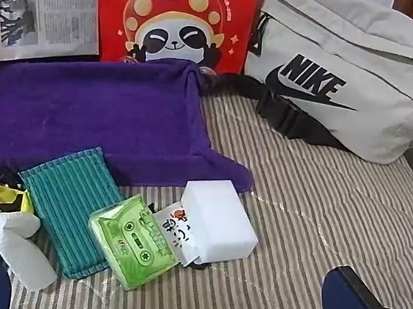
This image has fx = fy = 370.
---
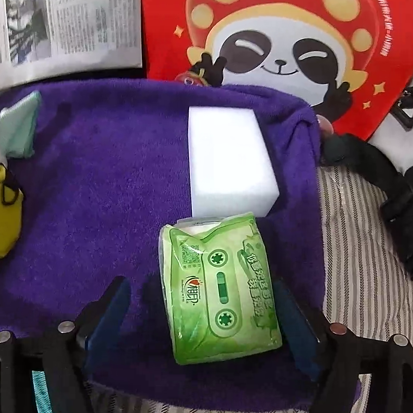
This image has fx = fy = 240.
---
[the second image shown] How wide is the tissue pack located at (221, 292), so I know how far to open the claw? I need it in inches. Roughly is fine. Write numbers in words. Two inches.
